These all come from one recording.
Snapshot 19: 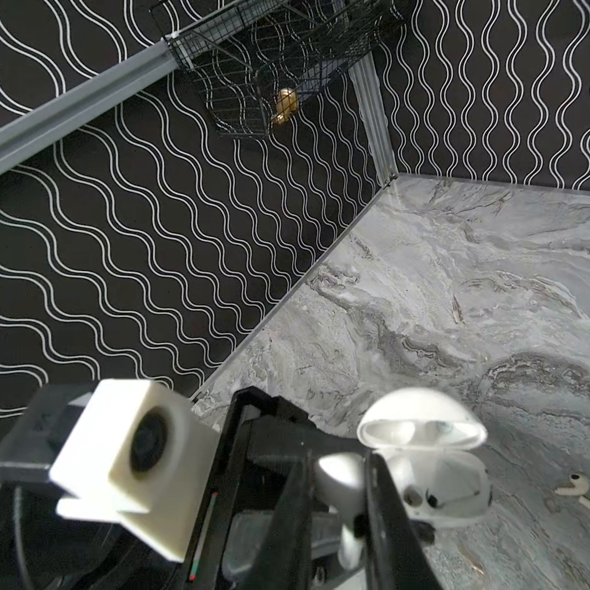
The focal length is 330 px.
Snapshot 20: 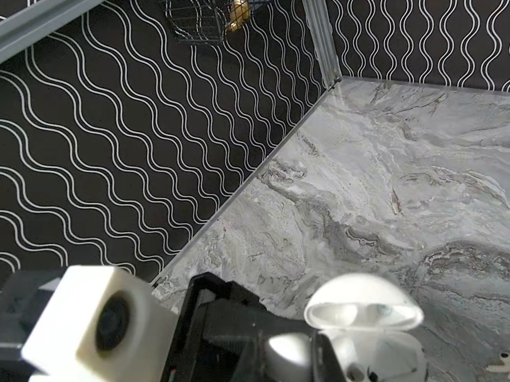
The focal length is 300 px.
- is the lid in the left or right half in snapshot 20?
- right
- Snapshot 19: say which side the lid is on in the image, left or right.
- right
